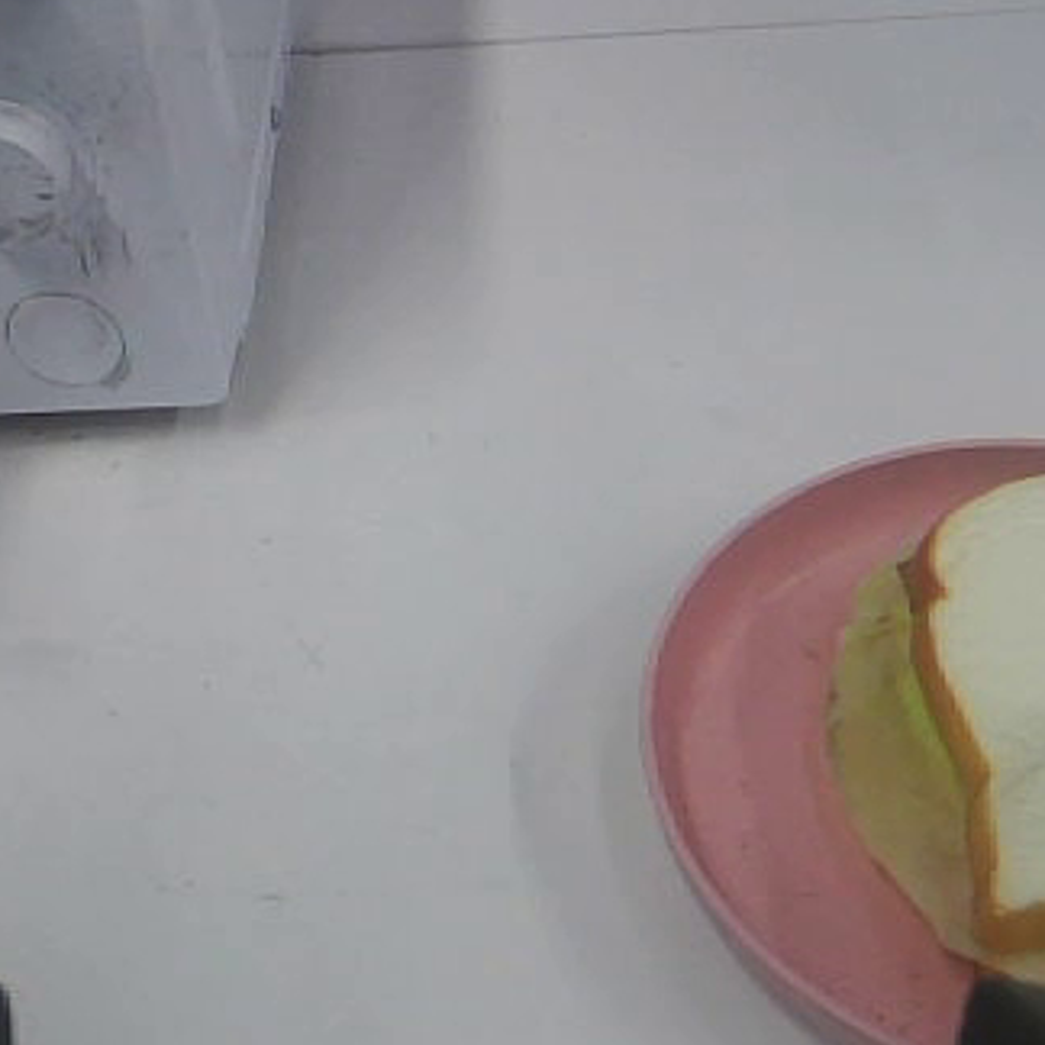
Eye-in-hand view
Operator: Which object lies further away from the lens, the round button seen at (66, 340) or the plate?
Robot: The round button, by depth.
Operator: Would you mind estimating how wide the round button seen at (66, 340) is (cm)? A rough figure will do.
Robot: I'd say 4 cm.
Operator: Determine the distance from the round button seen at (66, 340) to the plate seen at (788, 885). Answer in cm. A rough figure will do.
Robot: It's about 27 cm.
